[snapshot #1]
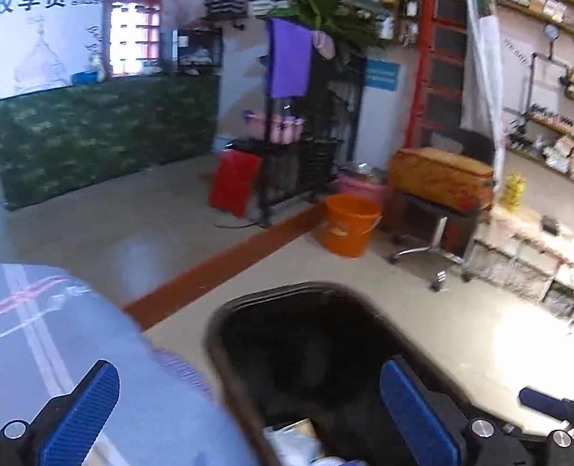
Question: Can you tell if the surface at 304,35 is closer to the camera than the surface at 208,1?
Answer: Yes

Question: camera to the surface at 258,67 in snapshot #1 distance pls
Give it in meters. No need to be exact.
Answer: ~2.4 m

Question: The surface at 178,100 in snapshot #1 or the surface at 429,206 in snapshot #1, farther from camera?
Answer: The surface at 178,100 in snapshot #1

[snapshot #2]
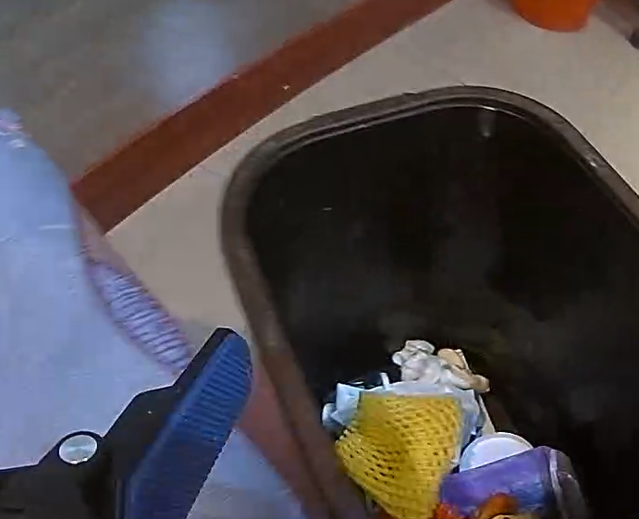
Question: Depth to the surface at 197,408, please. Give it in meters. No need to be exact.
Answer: ~0.1 m

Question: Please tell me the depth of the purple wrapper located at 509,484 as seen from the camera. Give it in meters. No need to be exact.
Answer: ~0.4 m

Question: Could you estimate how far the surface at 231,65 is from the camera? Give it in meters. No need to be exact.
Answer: ~1.1 m

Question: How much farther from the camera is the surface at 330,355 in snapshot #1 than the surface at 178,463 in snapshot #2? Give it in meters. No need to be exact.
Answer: 0.3 m

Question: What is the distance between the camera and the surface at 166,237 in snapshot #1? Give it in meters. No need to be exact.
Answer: ~1.4 m

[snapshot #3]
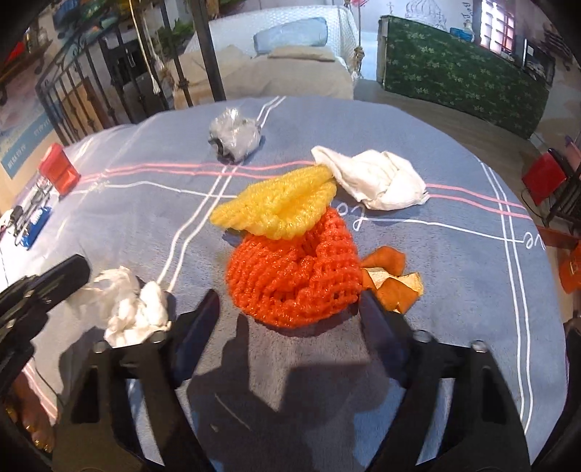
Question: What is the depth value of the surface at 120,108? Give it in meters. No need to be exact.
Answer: ~0.6 m

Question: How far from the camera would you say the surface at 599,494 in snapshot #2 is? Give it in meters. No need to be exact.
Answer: ~0.3 m

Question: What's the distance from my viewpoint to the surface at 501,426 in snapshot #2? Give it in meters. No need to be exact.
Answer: ~0.5 m

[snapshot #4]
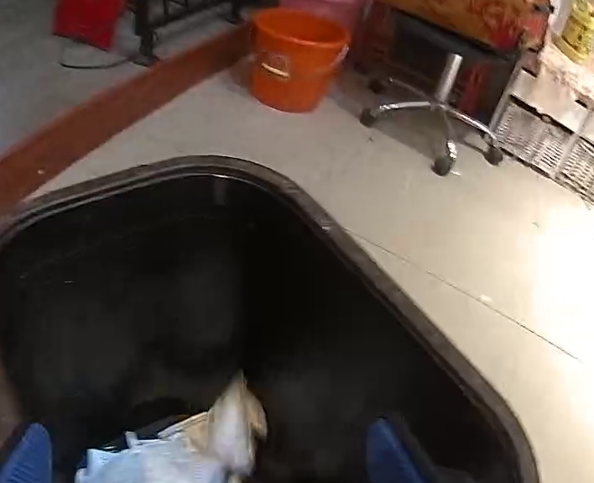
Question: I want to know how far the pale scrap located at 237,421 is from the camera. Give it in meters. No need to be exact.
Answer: ~0.4 m

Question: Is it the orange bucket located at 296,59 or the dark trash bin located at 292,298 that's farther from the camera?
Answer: The orange bucket

